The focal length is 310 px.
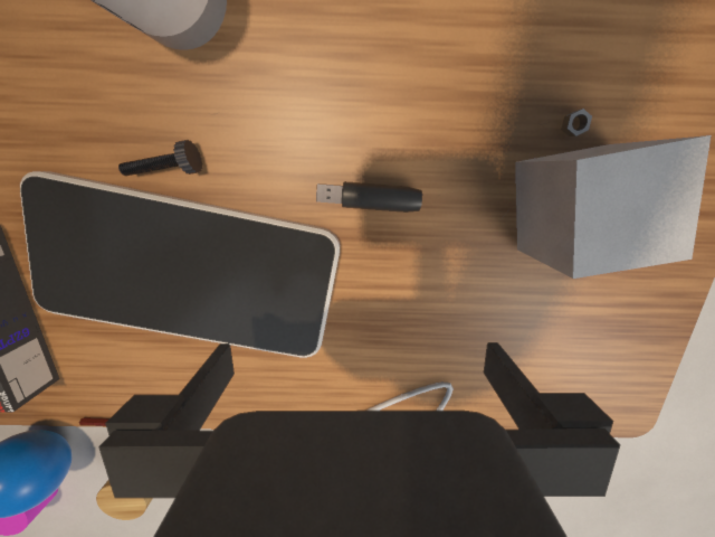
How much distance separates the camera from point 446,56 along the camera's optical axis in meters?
0.136

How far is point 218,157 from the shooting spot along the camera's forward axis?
0.488 feet

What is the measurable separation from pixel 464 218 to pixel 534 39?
0.080m

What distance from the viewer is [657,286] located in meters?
0.169

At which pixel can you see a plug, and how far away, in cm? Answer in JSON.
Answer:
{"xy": [371, 196], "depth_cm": 14.1}

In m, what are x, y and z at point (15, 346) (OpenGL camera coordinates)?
(-0.179, -0.041, -0.163)

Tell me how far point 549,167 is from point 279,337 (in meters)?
0.149

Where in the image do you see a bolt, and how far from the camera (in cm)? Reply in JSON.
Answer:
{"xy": [181, 158], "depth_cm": 13.6}

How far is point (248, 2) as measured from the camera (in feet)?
0.427

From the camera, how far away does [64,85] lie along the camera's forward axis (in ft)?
0.457

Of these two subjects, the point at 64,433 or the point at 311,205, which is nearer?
the point at 311,205

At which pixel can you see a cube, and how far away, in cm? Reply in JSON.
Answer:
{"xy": [611, 205], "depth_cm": 11.2}

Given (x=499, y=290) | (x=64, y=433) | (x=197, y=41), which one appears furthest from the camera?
(x=64, y=433)

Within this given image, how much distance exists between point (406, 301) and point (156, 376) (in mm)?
155

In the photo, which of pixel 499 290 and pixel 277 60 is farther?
pixel 499 290

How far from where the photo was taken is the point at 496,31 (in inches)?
5.25

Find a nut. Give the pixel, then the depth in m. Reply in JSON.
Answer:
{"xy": [582, 125], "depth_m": 0.142}

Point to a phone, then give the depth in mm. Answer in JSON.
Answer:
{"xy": [177, 264], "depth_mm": 157}

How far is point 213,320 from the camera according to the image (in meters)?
0.166

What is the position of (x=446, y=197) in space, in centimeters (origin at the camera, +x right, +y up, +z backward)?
(4.4, 3.5, -15.5)

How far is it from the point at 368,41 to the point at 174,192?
0.374ft

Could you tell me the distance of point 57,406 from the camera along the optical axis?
194 millimetres

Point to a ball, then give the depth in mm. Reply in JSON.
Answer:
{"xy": [31, 469], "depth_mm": 171}
